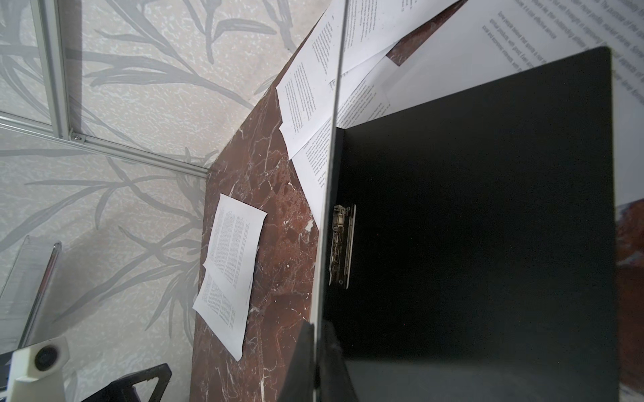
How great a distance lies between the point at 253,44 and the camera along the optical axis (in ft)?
1.66

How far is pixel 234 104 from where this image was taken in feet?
2.12

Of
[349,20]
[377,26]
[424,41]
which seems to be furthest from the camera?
[349,20]

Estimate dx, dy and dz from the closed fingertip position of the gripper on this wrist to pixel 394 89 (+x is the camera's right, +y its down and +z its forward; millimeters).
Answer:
(100, -179, 182)

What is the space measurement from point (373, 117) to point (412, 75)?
0.194 feet

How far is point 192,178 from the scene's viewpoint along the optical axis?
0.89m

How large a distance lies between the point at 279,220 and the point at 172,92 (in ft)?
1.53

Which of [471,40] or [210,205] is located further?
[210,205]

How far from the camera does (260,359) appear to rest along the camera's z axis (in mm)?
387

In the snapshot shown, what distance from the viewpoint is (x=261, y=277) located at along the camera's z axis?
43.4 cm

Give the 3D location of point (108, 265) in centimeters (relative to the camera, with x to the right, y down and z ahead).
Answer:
(-59.5, 17.1, 65.7)

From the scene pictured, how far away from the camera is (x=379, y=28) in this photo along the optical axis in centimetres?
31.0

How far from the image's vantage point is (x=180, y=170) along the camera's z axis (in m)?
0.85

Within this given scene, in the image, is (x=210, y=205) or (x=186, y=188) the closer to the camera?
(x=210, y=205)

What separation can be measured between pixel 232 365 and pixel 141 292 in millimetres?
426

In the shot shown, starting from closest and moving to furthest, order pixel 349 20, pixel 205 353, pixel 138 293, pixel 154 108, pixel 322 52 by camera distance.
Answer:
pixel 349 20 < pixel 322 52 < pixel 205 353 < pixel 154 108 < pixel 138 293

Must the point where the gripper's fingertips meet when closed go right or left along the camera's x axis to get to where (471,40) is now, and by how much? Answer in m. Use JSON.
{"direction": "right", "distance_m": 0.154}

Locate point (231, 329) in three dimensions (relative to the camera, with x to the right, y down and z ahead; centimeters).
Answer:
(-17.8, 25.7, 49.0)

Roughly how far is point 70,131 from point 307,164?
75.4cm

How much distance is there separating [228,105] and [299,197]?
1.381 ft

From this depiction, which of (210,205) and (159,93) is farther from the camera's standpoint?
(210,205)

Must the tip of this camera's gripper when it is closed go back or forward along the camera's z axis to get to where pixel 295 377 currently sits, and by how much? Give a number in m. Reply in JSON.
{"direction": "back", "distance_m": 0.029}

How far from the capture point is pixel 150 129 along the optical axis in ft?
2.30

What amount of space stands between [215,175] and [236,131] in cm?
15.7

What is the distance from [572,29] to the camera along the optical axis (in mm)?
167

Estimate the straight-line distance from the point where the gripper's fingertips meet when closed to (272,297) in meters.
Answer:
0.32

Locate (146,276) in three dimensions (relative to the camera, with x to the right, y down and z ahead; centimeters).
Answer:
(-51.8, 21.6, 70.3)
